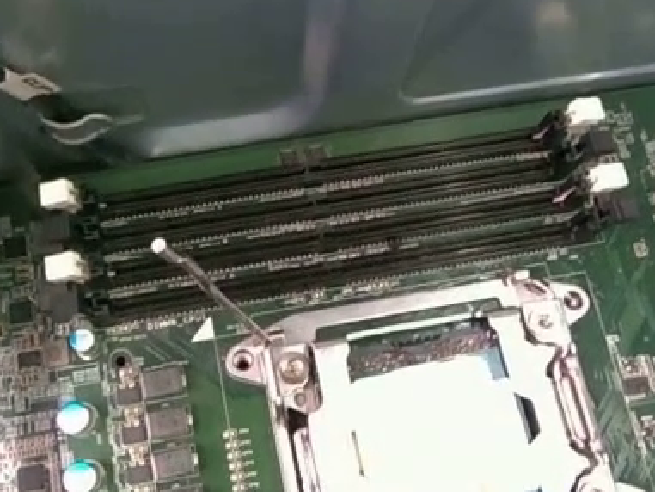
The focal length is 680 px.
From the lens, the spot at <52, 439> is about 17.1 centimetres away.
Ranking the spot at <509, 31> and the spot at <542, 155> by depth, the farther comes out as the spot at <542, 155>.
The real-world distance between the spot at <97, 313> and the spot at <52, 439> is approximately 3.5 centimetres.
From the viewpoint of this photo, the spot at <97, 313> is 17.1 centimetres away.
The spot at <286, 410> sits 17.8 centimetres from the camera.
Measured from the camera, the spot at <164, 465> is 16.6 centimetres away.
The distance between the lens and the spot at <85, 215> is 17.8 centimetres.
